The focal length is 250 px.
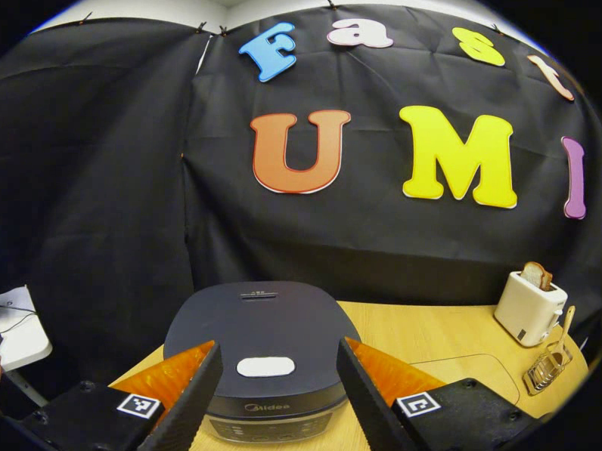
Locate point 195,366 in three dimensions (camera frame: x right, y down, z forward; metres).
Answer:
(-0.056, 0.085, 0.098)

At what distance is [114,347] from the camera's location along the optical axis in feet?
1.859

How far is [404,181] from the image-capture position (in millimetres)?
571

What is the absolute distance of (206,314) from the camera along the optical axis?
24.7cm

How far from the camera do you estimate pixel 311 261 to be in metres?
0.679

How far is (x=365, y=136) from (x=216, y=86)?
2.010 ft

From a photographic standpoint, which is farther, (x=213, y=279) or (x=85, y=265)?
(x=213, y=279)

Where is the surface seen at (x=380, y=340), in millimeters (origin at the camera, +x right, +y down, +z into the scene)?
(179, 278, 445)

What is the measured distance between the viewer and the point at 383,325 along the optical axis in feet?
1.678

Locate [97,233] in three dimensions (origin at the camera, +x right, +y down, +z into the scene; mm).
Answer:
(-645, 12, 562)

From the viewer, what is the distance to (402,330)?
0.479 m

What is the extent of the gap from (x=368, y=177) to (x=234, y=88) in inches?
24.54

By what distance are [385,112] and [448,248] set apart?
0.441m

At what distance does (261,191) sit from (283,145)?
175 millimetres

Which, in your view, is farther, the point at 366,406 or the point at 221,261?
the point at 221,261

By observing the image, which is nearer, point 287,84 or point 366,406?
point 366,406

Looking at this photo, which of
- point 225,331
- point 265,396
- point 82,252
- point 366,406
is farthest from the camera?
point 82,252

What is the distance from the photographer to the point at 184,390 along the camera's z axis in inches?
2.80

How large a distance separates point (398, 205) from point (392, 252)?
0.139 m

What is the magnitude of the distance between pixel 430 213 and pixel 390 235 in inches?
4.99

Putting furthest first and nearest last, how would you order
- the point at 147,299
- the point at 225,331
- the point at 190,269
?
1. the point at 190,269
2. the point at 147,299
3. the point at 225,331

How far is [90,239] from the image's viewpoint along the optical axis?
0.542 m

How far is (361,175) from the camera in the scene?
61.5 cm
